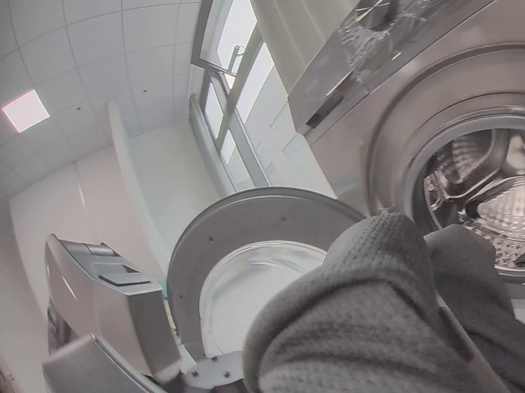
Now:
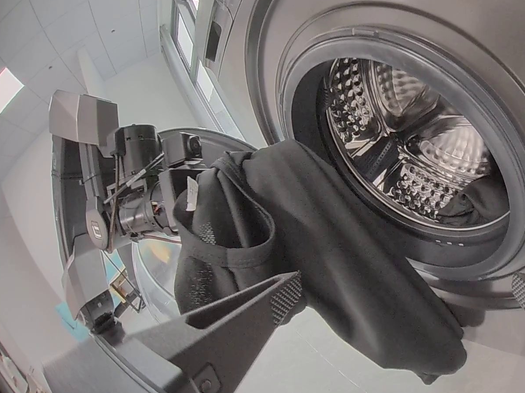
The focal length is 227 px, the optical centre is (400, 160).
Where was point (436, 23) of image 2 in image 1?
out of view
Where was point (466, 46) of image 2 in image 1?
out of view
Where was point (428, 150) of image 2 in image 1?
[486, 212]
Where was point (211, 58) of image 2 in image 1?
[309, 124]
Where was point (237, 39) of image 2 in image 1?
[364, 108]
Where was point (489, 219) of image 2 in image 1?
out of view
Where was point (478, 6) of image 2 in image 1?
out of view
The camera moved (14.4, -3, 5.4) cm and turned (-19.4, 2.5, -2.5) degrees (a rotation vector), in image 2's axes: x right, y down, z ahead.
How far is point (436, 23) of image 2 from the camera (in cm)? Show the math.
Match in image 1: out of view, so can't triangulate
Depth by eye ~ 12.1 cm
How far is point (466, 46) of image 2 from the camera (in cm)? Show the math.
Match in image 1: out of view, so can't triangulate
Depth by eye ~ 12.0 cm
